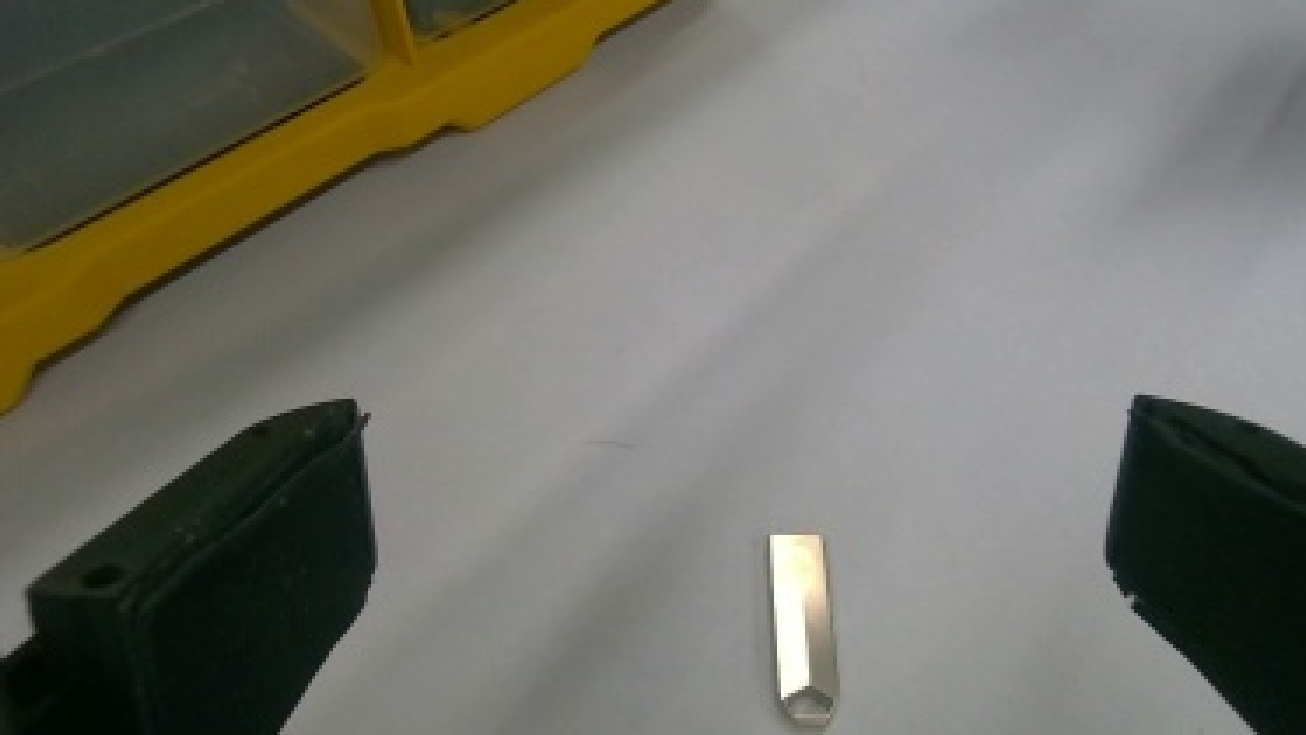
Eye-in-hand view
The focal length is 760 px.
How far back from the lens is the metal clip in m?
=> 0.155 metres
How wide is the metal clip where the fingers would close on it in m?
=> 0.012 metres
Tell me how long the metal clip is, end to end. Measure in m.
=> 0.038 metres
